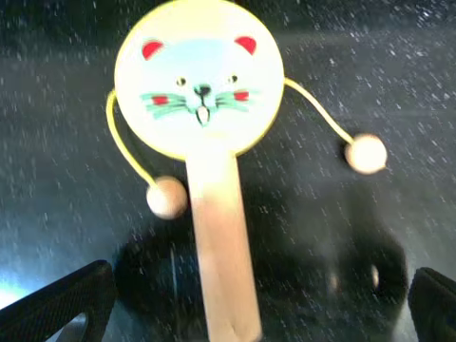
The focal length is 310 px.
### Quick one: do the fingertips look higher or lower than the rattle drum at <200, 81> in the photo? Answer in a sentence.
The fingertips are lower in the photo.

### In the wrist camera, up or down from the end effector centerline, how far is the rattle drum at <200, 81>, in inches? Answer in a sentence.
Go 2 inches up.

